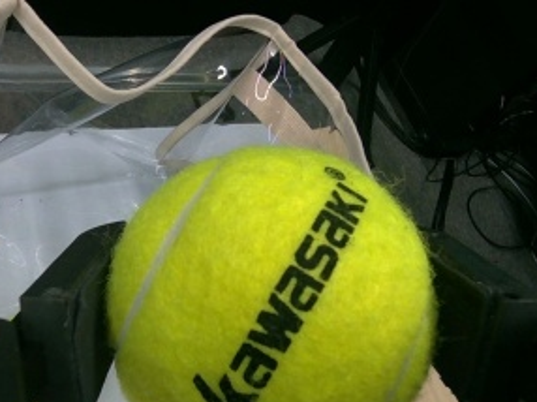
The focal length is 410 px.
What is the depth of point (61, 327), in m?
0.07
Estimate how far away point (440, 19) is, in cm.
125.8
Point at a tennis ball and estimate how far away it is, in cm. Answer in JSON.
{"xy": [273, 314], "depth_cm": 6.3}
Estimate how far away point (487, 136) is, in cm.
152.0
